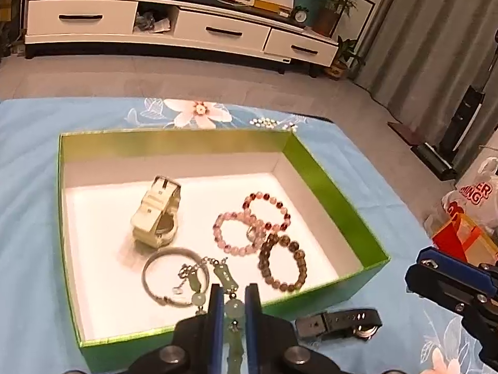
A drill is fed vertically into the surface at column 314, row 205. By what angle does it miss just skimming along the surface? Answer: About 1 deg
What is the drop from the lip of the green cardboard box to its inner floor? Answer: About 7 cm
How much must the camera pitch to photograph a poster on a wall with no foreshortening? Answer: About 39 deg
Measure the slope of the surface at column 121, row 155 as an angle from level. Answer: About 89 deg
